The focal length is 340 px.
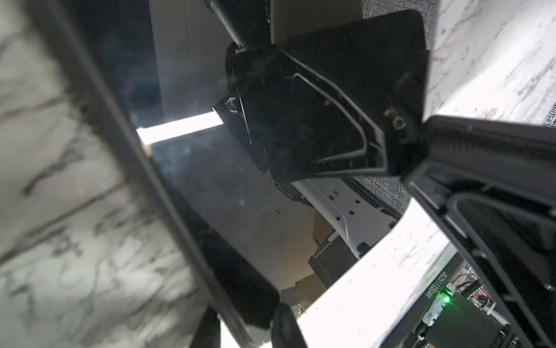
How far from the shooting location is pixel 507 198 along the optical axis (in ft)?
0.31

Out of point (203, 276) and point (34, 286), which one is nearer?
point (34, 286)

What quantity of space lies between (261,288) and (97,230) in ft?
0.18

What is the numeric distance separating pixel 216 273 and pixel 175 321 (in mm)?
17

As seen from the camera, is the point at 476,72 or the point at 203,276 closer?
the point at 203,276

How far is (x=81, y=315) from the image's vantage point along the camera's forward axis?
64 millimetres

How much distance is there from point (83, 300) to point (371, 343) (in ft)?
0.96

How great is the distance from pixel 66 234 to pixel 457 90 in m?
0.16

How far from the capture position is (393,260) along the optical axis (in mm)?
227

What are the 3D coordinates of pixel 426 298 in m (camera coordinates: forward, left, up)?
(0.393, -0.152, -0.119)

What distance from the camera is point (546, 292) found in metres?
0.11

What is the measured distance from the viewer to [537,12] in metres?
0.20

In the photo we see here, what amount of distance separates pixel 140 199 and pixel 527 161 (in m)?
0.09

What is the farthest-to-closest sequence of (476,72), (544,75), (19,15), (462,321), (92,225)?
(462,321), (544,75), (476,72), (92,225), (19,15)

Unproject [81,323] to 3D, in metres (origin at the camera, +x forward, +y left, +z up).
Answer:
(0.065, 0.038, -0.027)

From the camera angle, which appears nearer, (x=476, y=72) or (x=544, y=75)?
(x=476, y=72)

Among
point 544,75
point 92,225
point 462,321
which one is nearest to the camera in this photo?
point 92,225

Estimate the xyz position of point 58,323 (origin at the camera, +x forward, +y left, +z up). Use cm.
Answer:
(6.1, 4.1, -2.5)

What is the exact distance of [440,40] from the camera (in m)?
0.12

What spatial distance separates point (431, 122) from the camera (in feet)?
0.34

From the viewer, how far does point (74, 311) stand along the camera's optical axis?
6.2cm

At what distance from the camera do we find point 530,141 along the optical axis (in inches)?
3.84

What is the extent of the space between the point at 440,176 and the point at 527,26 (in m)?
0.15
